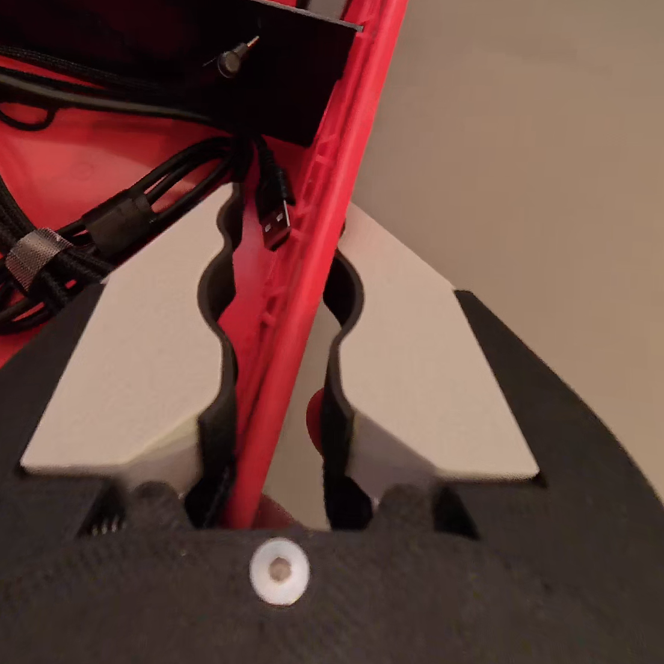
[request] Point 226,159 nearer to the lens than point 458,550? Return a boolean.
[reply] False
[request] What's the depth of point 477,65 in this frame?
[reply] 23.4 centimeters
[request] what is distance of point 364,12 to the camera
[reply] 13.5 centimeters
